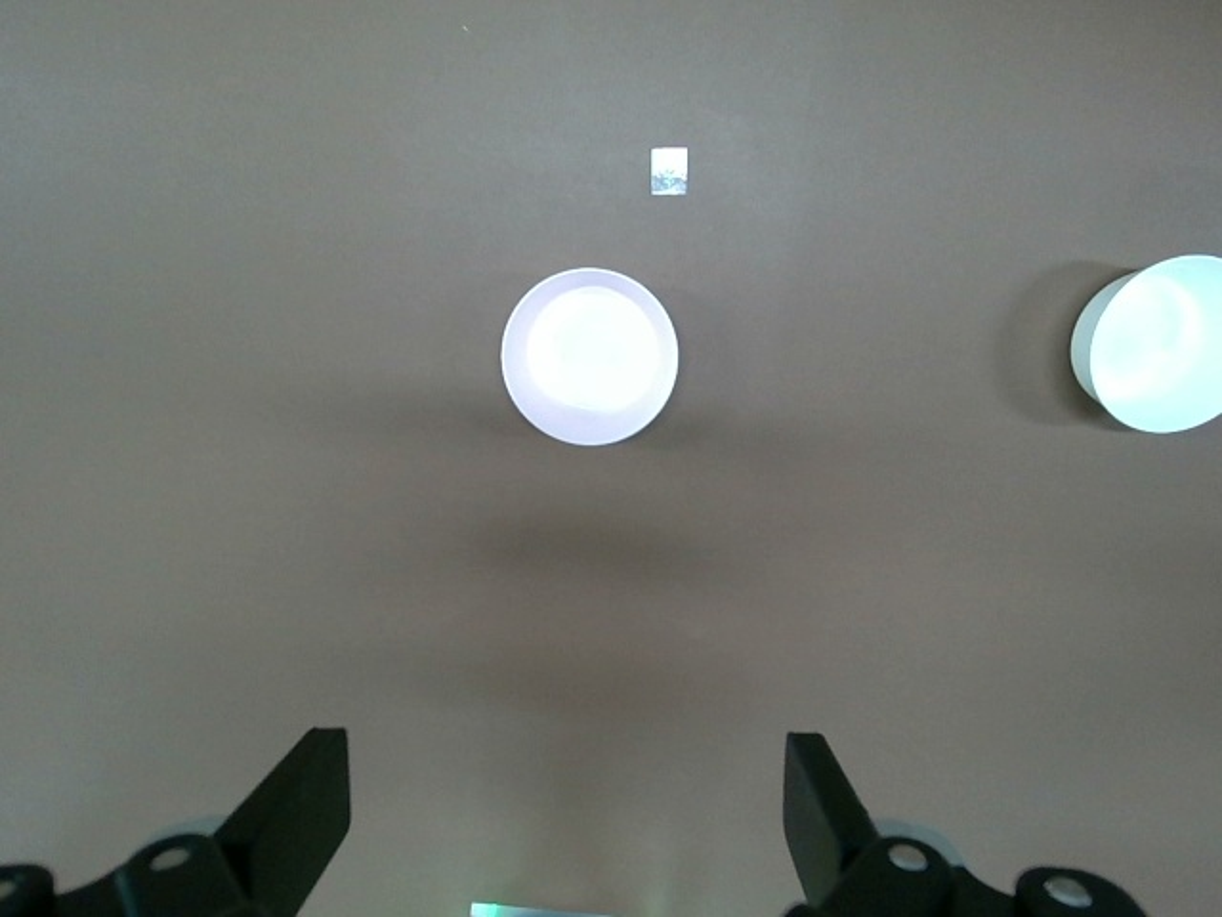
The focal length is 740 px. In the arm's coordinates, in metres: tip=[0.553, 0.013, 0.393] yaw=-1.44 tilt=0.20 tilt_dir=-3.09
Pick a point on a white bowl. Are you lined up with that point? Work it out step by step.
White bowl: at (587, 344)
Where the gripper would land: (610, 397)
Error right in the picture: about -0.015 m
Error up in the picture: about 0.038 m
Picture right, in the arm's axes = (cos(yaw), sin(yaw)) = (cos(-1.44), sin(-1.44)) = (0.130, -0.991)
Picture up, in the arm's axes = (-sin(yaw), cos(yaw)) = (0.991, 0.130)
Move = error right * picture right + error up * picture up = -0.015 * (0.130, -0.991) + 0.038 * (0.991, 0.130) = (0.036, 0.020) m
New position = tip + move = (0.553, 0.013) + (0.036, 0.020) = (0.589, 0.033) m
Length of the move = sqrt(0.036^2 + 0.020^2) = 0.041 m
Lined up (within 0.02 m)? 0.041 >= 0.02, so no
